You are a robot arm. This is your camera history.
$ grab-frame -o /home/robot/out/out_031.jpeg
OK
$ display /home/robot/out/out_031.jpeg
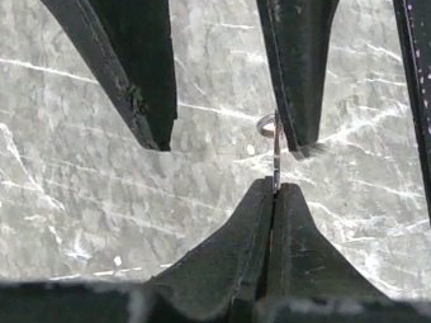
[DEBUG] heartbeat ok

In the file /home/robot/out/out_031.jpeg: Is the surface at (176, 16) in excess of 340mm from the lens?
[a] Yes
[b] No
[a] Yes
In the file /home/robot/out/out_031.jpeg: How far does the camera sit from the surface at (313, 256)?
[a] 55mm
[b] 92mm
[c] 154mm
[b] 92mm
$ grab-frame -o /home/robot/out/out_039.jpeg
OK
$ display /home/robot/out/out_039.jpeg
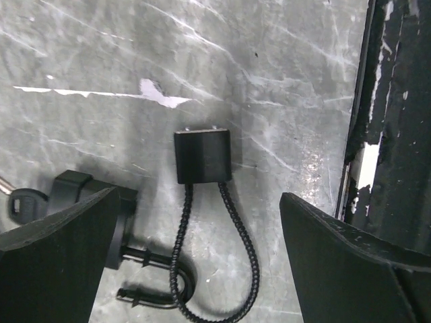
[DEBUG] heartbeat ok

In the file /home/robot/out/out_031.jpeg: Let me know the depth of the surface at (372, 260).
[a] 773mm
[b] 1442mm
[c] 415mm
[c] 415mm
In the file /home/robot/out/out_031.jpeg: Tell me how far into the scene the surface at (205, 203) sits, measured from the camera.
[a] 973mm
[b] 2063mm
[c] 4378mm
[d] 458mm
[d] 458mm
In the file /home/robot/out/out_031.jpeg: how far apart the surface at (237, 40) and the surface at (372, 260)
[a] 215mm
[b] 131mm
[a] 215mm
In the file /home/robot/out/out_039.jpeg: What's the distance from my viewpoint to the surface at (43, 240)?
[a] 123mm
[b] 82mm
[b] 82mm
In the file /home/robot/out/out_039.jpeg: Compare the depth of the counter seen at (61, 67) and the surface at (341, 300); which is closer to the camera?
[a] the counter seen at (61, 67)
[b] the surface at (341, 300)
[b] the surface at (341, 300)
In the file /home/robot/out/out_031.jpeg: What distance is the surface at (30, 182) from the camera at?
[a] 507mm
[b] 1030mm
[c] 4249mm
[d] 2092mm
[a] 507mm
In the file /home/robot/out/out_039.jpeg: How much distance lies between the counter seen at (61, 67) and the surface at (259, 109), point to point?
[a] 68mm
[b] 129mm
[b] 129mm
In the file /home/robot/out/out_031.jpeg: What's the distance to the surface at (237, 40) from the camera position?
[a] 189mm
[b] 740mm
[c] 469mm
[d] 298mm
[c] 469mm
